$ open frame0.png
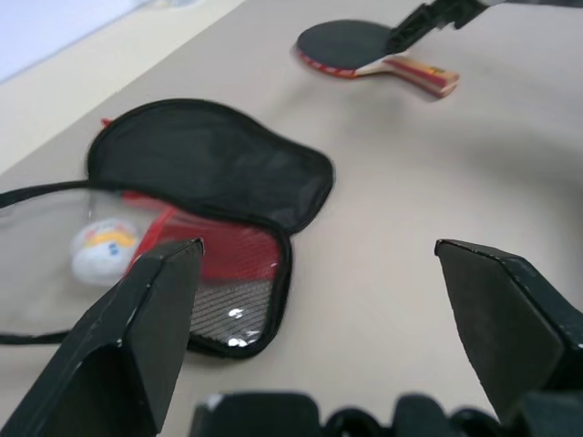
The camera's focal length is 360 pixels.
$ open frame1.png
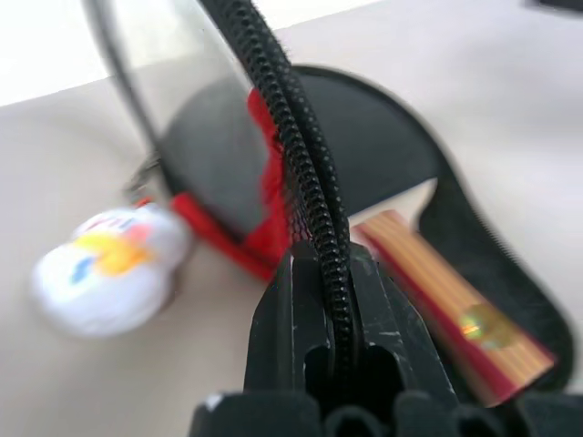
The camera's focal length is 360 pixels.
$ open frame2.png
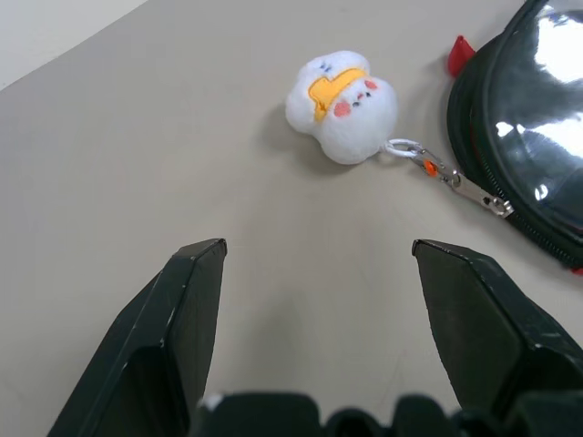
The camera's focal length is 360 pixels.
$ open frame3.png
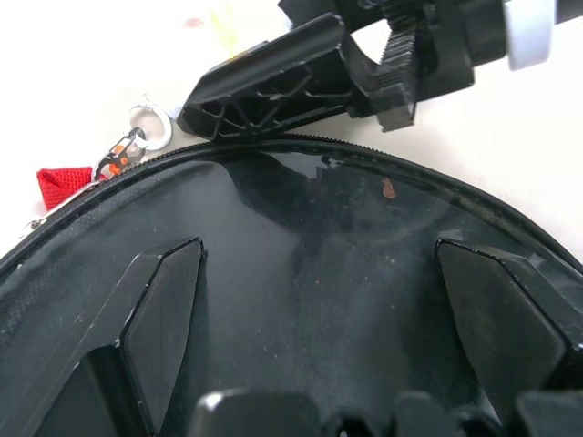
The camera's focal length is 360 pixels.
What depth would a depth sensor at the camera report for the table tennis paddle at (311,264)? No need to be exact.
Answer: 105 millimeters.
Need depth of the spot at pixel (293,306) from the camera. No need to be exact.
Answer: 98 millimeters.
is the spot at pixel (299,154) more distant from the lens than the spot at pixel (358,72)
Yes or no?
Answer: Yes.
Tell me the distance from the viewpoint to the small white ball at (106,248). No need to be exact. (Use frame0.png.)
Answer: 270 millimeters.
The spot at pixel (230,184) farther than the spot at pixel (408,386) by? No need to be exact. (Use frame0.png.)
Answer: 129 millimeters.
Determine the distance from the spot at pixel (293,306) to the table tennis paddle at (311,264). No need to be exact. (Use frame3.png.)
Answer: 14 millimeters.
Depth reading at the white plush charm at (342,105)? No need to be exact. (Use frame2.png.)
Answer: 180 millimeters.
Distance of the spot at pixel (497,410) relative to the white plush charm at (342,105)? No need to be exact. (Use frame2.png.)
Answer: 148 millimeters.
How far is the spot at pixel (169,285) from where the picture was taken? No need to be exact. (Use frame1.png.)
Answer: 181 millimeters.
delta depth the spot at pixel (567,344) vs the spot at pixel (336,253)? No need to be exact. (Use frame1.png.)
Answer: 100 millimeters.
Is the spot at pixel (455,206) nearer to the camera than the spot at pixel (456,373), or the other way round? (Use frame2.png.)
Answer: The spot at pixel (456,373).
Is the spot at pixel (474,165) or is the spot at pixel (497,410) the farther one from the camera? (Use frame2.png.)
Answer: The spot at pixel (474,165).
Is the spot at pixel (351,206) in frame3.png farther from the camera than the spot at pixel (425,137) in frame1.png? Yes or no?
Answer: No.
